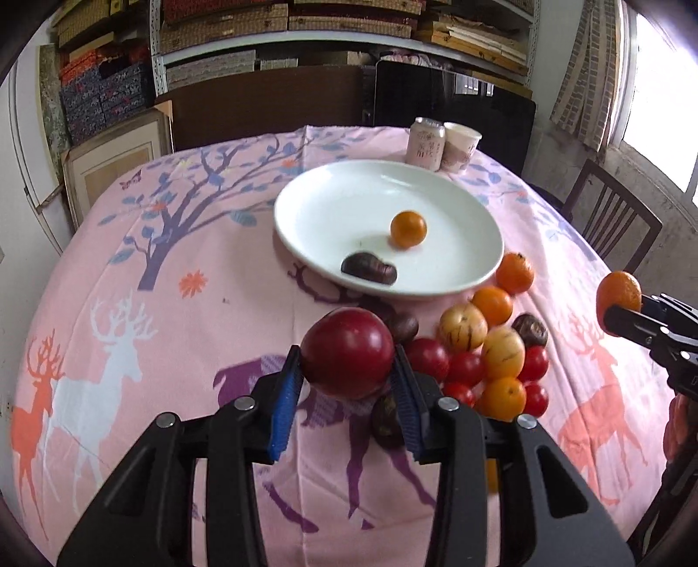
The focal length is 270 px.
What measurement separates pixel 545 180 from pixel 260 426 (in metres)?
1.804

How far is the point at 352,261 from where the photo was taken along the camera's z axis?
221 mm

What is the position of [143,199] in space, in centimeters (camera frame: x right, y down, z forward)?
(-34.7, -15.0, 34.7)

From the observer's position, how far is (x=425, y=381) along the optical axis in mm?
90

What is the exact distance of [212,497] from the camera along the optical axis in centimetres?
4.0

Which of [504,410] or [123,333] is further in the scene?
[123,333]

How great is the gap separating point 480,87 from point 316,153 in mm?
1083

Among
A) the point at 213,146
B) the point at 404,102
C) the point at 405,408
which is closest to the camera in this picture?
the point at 405,408

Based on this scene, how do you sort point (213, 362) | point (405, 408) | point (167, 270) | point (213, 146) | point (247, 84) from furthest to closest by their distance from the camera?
point (247, 84) > point (213, 146) > point (167, 270) > point (213, 362) > point (405, 408)

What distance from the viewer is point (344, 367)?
9.8 centimetres

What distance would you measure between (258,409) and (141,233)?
1.143ft

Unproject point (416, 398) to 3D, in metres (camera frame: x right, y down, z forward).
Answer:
(0.023, 0.037, 0.081)

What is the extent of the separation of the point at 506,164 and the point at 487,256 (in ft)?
4.566

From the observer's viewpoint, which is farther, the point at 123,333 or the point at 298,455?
the point at 123,333

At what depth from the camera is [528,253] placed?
11.65 inches

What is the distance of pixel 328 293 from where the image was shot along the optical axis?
24.0 cm

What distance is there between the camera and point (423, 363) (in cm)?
16.8

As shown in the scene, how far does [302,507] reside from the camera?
126 mm

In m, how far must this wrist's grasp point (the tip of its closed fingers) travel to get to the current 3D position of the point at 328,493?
0.097

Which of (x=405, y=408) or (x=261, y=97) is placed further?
(x=261, y=97)

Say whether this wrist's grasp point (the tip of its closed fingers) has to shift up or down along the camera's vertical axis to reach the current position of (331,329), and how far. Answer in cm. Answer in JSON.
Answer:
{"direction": "up", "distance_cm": 1.8}

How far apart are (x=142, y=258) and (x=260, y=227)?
0.156m

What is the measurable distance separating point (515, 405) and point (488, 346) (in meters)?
0.052

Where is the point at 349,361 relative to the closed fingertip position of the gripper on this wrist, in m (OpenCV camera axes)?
(0.002, -0.007, -0.032)

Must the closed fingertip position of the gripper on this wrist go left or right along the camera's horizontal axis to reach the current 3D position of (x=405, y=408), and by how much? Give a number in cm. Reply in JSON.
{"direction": "right", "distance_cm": 2.1}

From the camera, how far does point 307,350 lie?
0.103 meters

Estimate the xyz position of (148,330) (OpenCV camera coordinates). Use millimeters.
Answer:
(-182, 40, 198)
